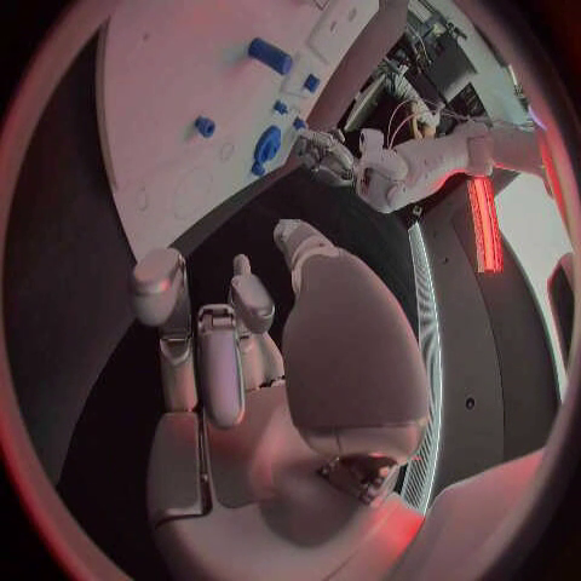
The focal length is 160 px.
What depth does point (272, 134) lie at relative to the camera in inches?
8.66

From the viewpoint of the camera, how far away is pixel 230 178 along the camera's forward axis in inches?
9.05

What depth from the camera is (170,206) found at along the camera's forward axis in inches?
5.74

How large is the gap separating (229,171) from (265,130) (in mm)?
81

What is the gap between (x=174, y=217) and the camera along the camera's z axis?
16.6 cm

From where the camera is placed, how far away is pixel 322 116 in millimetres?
367

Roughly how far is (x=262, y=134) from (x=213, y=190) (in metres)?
0.106

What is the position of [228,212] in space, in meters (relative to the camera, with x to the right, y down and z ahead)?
(-0.128, -0.138, 0.330)

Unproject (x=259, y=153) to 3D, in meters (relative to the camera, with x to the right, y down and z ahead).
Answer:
(-0.044, -0.182, 0.231)

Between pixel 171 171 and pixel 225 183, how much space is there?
120mm

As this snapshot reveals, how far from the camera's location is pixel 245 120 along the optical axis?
0.157 meters

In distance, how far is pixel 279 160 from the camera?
35.5 centimetres

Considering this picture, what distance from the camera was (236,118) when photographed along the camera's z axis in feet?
0.468

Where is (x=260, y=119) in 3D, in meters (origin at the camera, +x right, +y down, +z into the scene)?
(-0.036, -0.195, 0.181)

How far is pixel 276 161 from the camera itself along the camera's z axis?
347 millimetres

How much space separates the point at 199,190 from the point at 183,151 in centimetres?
7.0
